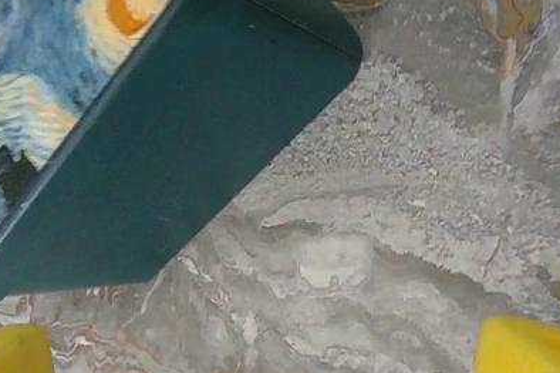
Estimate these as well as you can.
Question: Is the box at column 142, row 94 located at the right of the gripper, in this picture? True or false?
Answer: False

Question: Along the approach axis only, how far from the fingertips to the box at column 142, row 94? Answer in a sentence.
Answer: The fingertips would draw level with the box at column 142, row 94 after a forward move of 4.2 centimeters.

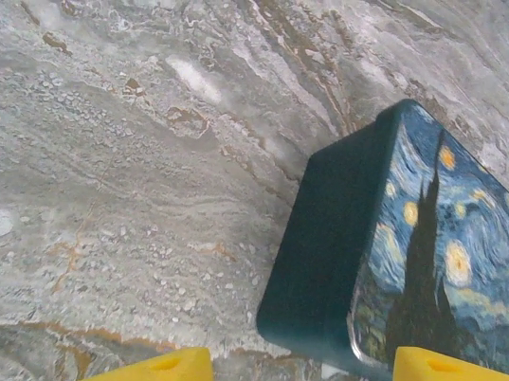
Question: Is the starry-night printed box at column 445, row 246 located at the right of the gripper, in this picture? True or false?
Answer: True

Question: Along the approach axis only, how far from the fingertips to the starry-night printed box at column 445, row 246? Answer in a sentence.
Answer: The fingertips would draw level with the starry-night printed box at column 445, row 246 after a forward move of 8.9 centimeters.

